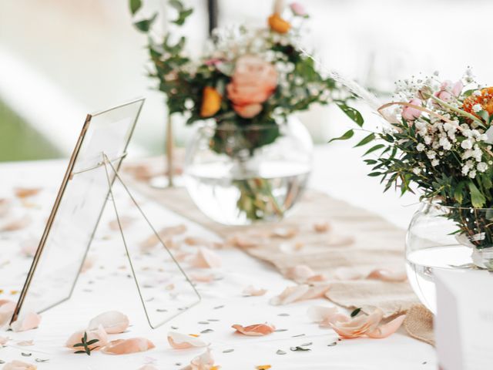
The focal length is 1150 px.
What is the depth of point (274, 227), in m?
1.349
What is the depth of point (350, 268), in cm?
118.5
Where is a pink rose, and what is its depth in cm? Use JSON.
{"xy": [251, 85], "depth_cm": 128.2}
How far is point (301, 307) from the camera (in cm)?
107.3
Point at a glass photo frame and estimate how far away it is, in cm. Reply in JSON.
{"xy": [87, 217], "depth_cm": 110.8}
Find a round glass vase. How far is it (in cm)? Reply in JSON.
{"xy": [248, 171], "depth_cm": 131.9}
